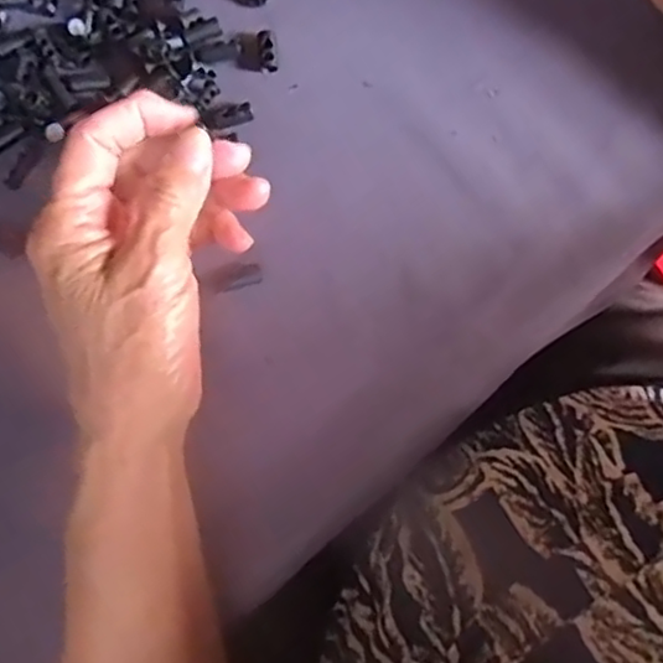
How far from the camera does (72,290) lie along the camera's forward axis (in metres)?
0.270

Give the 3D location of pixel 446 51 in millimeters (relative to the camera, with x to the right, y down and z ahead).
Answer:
(55, -135, 346)

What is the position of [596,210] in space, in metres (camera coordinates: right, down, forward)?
(0.123, -0.057, 0.335)

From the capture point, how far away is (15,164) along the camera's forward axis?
352 mm

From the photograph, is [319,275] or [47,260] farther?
[319,275]

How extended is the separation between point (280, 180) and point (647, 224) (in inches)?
6.75

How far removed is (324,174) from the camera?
1.122 ft

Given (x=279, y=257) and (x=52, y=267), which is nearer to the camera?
(x=52, y=267)

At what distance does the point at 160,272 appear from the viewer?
270mm

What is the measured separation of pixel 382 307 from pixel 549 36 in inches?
6.11

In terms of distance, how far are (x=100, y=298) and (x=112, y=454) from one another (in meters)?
0.056

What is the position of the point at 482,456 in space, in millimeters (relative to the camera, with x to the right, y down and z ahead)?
(70, 57, 346)

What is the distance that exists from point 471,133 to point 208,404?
0.566ft

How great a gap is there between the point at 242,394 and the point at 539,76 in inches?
8.02

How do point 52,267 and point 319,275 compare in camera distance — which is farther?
point 319,275

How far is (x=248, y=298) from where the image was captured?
0.341m

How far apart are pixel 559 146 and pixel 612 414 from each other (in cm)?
12.8

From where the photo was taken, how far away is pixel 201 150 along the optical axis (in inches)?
11.20

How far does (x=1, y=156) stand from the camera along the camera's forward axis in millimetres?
352

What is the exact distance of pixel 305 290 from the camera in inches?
13.42

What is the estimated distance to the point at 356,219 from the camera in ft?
1.116
